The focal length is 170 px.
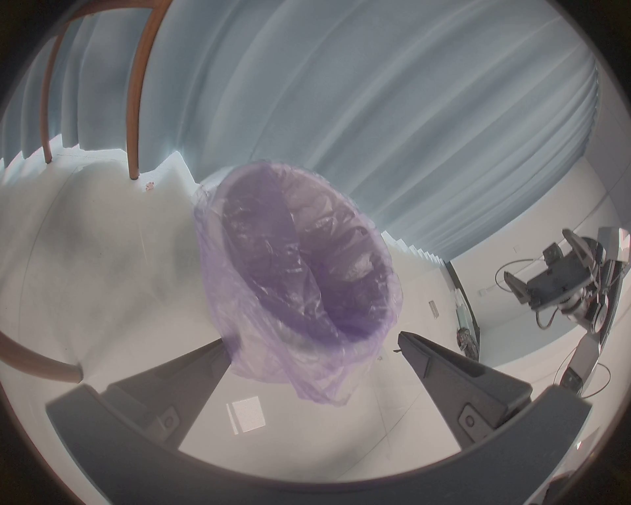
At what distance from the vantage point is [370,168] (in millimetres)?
418

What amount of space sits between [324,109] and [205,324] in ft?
1.50

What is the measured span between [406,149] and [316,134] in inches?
13.76

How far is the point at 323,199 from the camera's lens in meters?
0.24

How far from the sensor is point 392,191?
54.4cm

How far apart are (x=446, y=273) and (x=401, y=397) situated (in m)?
1.87

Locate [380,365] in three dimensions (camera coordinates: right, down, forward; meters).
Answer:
(0.200, 0.346, 0.444)

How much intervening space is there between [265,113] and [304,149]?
12.9 cm

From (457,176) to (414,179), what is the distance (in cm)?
25.7

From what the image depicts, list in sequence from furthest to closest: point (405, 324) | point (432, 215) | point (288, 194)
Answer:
1. point (432, 215)
2. point (405, 324)
3. point (288, 194)

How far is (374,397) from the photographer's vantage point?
362 millimetres

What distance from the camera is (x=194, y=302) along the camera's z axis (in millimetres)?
264

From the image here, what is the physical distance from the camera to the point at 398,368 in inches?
18.76

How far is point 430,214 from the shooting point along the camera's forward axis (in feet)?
2.58

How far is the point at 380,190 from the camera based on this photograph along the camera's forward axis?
0.56 meters

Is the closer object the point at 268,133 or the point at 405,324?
the point at 268,133

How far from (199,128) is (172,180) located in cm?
15.6

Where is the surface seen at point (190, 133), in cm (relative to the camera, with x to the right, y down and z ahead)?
(-29.9, -28.5, 29.7)

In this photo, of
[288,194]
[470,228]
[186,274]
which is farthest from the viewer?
[470,228]

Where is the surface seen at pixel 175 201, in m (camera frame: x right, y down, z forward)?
(-0.332, -0.122, 0.326)

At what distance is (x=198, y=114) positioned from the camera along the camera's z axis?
259 mm

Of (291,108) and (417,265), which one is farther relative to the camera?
(417,265)

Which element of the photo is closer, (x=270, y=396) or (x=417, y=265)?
(x=270, y=396)
